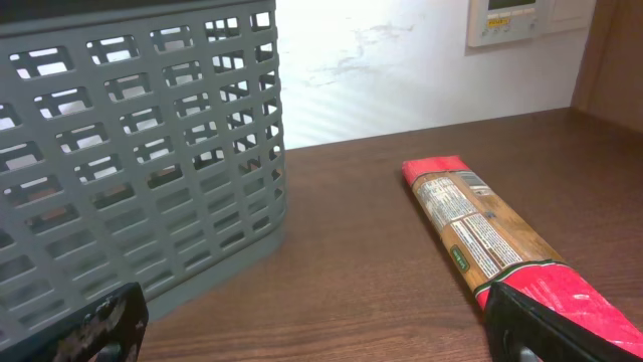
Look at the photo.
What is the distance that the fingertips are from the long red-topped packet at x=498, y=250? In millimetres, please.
252 millimetres

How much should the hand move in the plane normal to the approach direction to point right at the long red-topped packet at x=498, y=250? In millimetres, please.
right by 159 millimetres and down by 105 millimetres

